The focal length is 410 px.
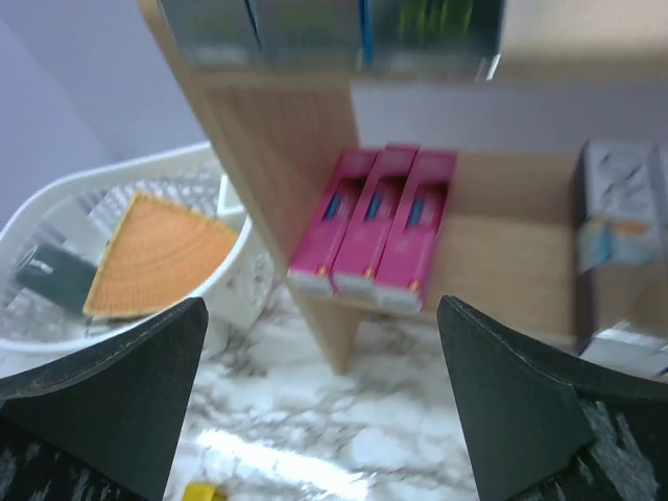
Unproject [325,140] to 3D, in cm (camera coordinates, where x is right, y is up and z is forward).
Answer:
(-1.1, 10.8, 39.5)

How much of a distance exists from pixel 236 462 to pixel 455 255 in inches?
14.54

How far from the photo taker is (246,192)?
0.947 feet

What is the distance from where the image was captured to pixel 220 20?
0.173m

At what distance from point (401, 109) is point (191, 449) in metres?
0.536

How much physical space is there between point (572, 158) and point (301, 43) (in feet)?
1.183

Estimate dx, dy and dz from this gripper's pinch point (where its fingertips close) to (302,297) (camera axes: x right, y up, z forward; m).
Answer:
(-0.027, -0.024, 0.247)

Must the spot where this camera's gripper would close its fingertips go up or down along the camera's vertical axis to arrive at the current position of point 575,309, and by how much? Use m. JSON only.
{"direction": "down", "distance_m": 0.024}

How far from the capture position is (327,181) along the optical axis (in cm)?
41.7

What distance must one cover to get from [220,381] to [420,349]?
0.920ft

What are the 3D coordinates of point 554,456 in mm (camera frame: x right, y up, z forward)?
(38, -35, 70)

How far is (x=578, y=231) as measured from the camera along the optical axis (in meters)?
0.341

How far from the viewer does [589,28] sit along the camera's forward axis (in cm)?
16.9

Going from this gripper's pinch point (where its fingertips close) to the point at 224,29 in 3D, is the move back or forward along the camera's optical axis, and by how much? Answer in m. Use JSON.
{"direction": "forward", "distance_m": 0.027}

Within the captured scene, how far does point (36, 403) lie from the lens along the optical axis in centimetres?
6.6

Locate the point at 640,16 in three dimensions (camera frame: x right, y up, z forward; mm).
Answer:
(125, 97, 167)

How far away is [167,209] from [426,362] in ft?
1.551

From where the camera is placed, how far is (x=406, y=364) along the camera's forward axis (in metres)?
0.538

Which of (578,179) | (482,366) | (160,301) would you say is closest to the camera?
(482,366)

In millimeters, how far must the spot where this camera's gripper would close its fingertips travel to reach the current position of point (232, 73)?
121

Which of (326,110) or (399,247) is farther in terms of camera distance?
(326,110)

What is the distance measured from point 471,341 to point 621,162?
0.332 metres

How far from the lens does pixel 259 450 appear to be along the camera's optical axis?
1.661ft

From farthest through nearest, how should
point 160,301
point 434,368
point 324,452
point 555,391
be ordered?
point 160,301 > point 434,368 > point 324,452 > point 555,391

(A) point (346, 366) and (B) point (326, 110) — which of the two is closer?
(B) point (326, 110)

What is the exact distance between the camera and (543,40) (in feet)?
0.556

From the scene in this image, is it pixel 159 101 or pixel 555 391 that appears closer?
pixel 555 391
